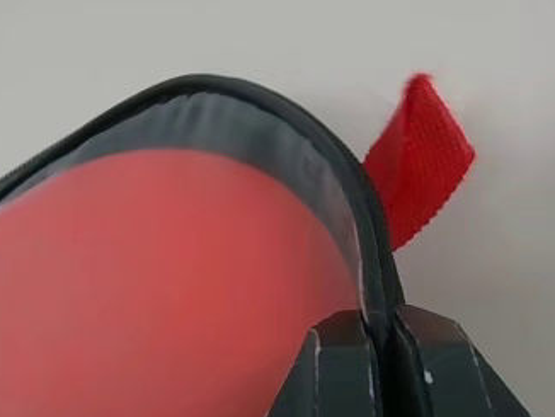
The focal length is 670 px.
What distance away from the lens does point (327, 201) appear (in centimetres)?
12.1

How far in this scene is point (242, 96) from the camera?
15.7cm

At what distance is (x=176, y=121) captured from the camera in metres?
0.171

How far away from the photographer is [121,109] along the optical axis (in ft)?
0.622

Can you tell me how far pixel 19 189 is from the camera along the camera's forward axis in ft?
0.658

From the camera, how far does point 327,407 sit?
67 millimetres

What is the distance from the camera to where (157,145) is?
16.9 cm

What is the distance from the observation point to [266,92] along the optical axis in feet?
0.497
